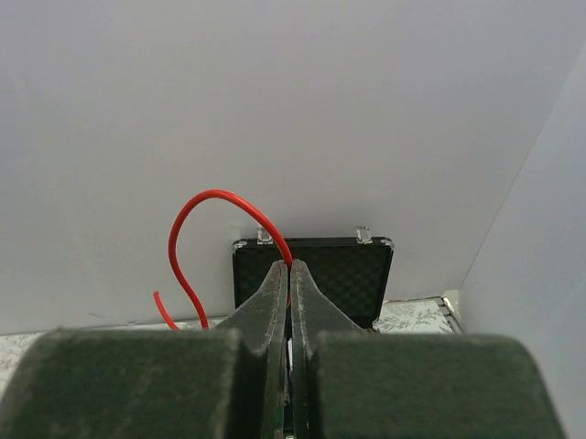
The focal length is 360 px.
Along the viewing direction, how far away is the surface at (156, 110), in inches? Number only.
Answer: 19.9
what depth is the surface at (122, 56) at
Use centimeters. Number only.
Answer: 45.7
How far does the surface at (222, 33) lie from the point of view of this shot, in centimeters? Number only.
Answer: 46.0
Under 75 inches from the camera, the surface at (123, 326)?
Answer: yes
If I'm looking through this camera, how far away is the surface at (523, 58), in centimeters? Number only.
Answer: 54.4
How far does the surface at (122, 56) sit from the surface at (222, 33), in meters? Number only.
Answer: 0.131
